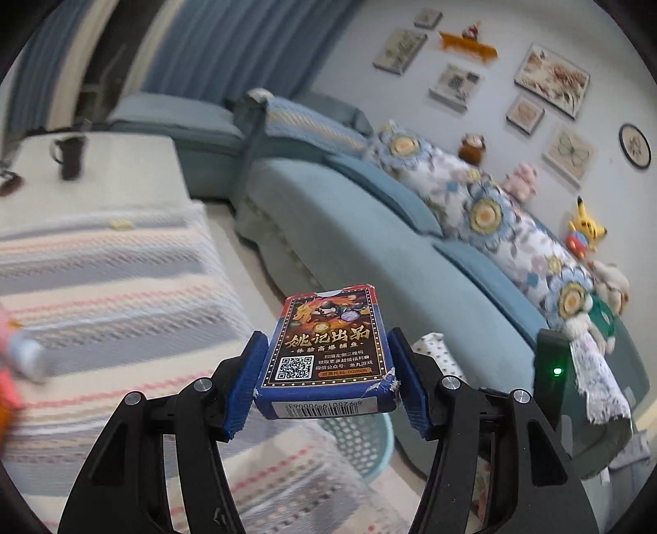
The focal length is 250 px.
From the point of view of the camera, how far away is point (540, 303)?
2.545 ft

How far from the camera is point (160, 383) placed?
0.637 ft

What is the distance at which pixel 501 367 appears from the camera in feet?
1.698

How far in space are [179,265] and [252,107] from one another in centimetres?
111.9

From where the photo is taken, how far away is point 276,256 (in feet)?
3.138

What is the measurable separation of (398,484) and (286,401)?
2.585 ft

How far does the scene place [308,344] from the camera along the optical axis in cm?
10.5

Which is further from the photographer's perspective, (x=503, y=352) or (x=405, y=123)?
(x=405, y=123)

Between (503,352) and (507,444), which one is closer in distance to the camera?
(507,444)

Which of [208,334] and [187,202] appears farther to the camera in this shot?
[187,202]

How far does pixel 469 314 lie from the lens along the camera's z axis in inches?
25.02

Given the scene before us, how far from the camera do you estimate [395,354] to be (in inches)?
3.80

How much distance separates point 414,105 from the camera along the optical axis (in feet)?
4.520

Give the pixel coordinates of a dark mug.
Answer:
[72, 156]

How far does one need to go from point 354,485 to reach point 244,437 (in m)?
0.130

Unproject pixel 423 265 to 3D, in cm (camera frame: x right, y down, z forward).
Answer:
(29.1, -2.1, 73.7)

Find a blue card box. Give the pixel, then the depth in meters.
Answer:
[329, 353], 0.098 meters

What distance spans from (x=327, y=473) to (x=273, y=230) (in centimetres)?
88.3

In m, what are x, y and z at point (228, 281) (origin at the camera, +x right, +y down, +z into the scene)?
(-0.150, 0.015, 0.361)
